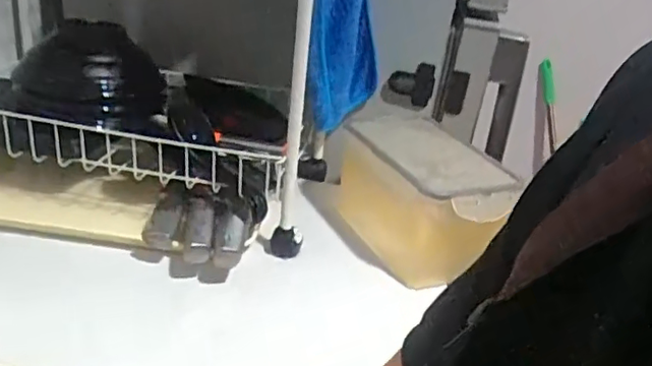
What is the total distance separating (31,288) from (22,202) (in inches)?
3.90

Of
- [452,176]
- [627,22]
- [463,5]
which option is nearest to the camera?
[452,176]

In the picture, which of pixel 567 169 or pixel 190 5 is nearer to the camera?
pixel 567 169

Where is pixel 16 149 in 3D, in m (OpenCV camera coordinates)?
(-0.324, -0.035, 0.645)

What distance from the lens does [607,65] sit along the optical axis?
135.8 centimetres

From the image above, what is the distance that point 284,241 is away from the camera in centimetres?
63.5

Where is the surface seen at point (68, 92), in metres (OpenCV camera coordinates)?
(-0.273, -0.096, 0.652)

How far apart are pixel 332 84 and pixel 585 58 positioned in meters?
0.815

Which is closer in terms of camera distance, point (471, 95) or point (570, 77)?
point (471, 95)

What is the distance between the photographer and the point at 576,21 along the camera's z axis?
4.145 feet

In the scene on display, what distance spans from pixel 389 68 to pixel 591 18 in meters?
0.691

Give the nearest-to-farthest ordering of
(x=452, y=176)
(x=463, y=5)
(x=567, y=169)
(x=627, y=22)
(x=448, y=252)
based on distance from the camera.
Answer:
(x=567, y=169), (x=452, y=176), (x=448, y=252), (x=463, y=5), (x=627, y=22)

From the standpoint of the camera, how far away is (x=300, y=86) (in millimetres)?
578

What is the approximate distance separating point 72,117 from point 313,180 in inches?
12.12

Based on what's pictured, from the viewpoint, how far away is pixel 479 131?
33.00 inches

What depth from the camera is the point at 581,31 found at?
1278 millimetres

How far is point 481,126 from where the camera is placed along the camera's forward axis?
0.831 metres

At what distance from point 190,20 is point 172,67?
109mm

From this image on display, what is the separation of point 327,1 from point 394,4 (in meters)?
0.142

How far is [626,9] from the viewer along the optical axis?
4.271 feet

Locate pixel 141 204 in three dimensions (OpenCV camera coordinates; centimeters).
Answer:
(-20.7, 2.5, 69.3)

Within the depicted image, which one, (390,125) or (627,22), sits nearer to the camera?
(390,125)

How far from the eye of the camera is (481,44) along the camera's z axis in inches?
29.01
